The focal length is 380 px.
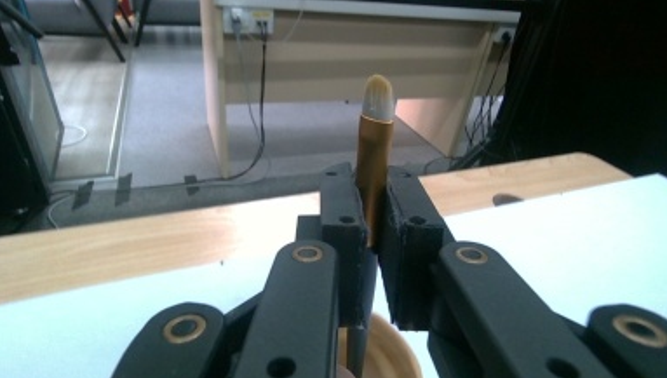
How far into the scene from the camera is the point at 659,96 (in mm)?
1054

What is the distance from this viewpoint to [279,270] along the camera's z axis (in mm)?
68

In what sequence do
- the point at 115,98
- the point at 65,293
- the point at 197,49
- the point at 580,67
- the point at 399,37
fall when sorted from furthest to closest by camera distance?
the point at 197,49, the point at 115,98, the point at 399,37, the point at 580,67, the point at 65,293

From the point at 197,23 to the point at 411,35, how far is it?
92.94 inches

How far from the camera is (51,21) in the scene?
2509 mm

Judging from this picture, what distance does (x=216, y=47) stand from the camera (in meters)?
1.338

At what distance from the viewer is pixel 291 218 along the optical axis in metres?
0.388

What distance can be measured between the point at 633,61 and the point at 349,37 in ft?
2.999

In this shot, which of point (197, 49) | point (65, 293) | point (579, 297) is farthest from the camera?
point (197, 49)

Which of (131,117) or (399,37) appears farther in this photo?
(131,117)

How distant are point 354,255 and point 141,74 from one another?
302.9cm

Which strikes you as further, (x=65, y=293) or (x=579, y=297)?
(x=579, y=297)

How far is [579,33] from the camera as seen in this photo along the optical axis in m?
1.216

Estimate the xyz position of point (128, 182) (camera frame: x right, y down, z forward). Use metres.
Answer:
(-0.864, -0.029, 1.567)

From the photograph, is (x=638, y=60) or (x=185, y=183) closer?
(x=638, y=60)

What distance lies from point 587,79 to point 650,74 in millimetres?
169

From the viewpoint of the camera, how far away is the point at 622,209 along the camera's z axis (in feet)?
1.450

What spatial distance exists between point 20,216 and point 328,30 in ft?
4.106

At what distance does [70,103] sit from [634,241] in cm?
258.7

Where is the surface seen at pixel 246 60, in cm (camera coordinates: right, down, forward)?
(-32.1, -47.4, 138.9)

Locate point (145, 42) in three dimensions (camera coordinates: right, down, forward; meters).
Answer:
(-1.676, -1.303, 3.331)

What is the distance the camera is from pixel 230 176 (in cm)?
167.7

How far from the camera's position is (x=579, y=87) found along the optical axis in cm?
124.3
